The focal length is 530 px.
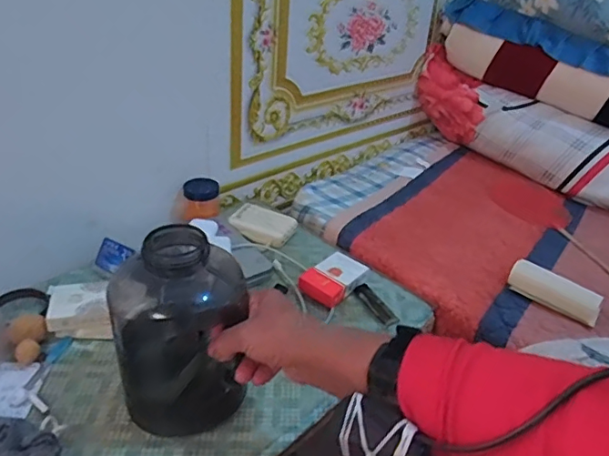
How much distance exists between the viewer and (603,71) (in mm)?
975

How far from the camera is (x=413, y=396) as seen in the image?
1.254ft

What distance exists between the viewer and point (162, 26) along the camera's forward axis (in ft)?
2.53

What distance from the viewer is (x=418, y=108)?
1276 mm

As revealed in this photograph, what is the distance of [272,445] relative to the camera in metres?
0.55

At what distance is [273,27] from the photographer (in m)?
0.85

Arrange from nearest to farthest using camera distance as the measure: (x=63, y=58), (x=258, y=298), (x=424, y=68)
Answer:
(x=258, y=298) → (x=63, y=58) → (x=424, y=68)

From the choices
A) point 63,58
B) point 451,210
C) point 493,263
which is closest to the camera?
point 63,58

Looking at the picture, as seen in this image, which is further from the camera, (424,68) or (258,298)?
(424,68)

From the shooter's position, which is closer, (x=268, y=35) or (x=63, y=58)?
(x=63, y=58)

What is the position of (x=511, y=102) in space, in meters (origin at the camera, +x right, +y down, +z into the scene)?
(0.448, -0.272, 1.107)

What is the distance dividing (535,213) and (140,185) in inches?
28.23

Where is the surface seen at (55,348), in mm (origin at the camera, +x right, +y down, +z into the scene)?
(-282, 135, 638)

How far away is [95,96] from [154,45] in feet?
0.38

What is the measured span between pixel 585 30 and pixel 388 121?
1.447 feet

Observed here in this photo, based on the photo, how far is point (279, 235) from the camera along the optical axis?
837 mm

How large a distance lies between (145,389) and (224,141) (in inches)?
18.25

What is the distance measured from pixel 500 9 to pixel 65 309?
976 mm

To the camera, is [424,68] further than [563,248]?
Yes

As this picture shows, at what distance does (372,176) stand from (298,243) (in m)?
0.30

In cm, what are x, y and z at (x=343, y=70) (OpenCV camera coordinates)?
(7.7, -31.1, 102.2)

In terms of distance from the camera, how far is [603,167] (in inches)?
40.23

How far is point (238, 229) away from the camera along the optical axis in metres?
0.84
